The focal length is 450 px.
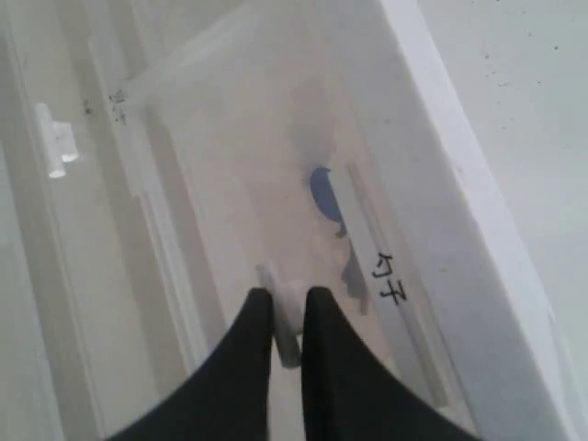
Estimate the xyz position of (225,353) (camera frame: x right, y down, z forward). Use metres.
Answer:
(-0.012, 0.028, 0.084)

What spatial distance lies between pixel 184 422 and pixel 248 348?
0.025m

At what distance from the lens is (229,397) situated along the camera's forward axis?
0.230ft

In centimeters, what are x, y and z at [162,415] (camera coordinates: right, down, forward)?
(-1.8, 3.0, 6.4)

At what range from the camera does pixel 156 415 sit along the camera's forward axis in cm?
6.4

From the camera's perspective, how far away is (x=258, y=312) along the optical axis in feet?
0.333

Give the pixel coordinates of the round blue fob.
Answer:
[324, 188]

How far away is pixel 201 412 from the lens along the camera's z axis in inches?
2.58

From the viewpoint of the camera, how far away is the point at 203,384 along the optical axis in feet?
0.242

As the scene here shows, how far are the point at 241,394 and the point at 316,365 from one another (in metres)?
0.016

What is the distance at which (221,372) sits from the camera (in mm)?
78

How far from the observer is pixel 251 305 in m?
0.103

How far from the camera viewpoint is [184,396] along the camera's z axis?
70 millimetres
